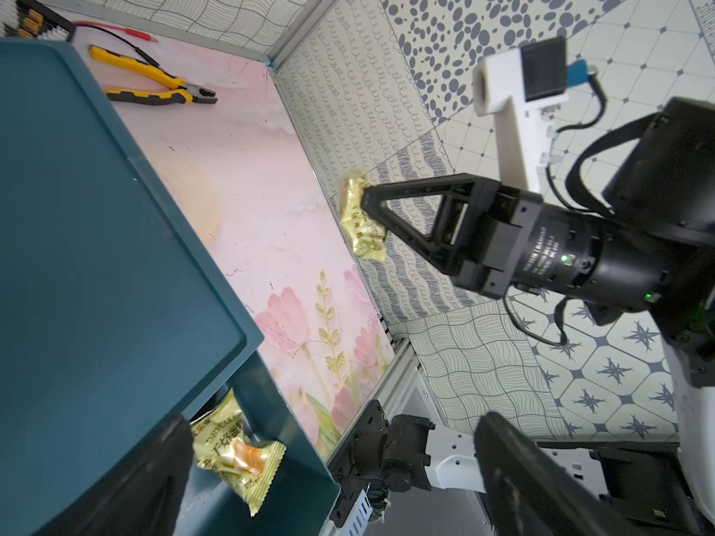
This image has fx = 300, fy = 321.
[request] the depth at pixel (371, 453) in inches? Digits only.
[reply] 18.7
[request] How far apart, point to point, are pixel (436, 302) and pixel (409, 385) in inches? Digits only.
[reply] 7.7
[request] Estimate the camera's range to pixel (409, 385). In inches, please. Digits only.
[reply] 28.8
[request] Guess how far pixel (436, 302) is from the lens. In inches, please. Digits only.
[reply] 28.6
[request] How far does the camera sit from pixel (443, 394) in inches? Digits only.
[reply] 31.3
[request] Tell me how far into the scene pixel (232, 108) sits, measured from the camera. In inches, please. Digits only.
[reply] 21.5
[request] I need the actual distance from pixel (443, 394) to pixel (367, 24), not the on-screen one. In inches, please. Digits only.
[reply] 32.2
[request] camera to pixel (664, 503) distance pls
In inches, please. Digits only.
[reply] 13.2
